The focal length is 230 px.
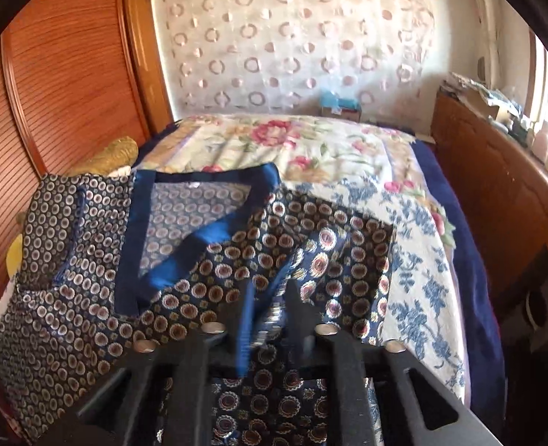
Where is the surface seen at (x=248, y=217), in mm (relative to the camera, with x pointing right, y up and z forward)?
(-27, 6, 246)

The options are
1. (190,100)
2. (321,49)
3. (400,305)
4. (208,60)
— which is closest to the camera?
(400,305)

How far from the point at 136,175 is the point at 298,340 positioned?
14.08 inches

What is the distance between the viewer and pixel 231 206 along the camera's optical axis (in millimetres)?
272

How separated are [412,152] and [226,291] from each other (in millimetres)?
1107

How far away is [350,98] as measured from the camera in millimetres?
1594

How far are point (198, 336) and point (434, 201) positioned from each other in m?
0.861

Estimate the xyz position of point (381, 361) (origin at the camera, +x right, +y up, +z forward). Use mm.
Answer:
(37, -47, 60)

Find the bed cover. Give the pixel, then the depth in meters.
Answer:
[414, 270], 0.198 meters

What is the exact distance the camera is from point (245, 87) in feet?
5.643

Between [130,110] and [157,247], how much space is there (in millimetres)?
1160

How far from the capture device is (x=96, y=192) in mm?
284

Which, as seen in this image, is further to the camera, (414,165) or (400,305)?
(414,165)

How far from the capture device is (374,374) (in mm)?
61

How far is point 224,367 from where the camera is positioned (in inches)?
2.34

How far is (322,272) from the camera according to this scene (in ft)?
0.610

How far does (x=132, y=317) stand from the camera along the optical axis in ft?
0.558

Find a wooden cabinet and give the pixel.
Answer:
(495, 202)

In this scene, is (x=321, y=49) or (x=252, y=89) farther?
(x=252, y=89)
